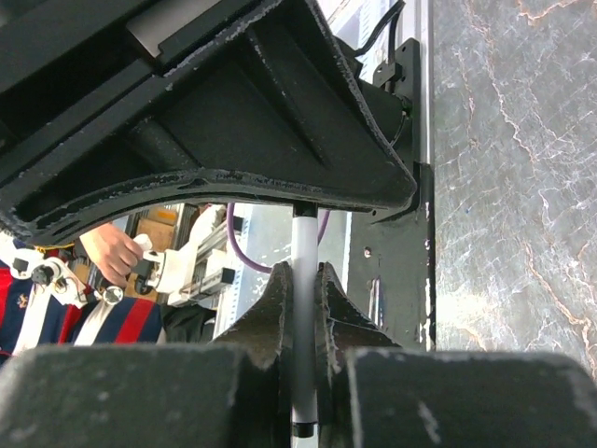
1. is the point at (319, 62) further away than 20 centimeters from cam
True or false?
false
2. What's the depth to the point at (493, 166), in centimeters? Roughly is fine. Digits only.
30
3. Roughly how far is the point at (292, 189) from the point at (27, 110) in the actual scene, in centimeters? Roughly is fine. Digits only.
7
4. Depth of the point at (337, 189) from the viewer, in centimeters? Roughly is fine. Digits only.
13
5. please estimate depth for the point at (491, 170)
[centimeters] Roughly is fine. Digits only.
30
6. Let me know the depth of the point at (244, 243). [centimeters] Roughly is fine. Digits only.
77
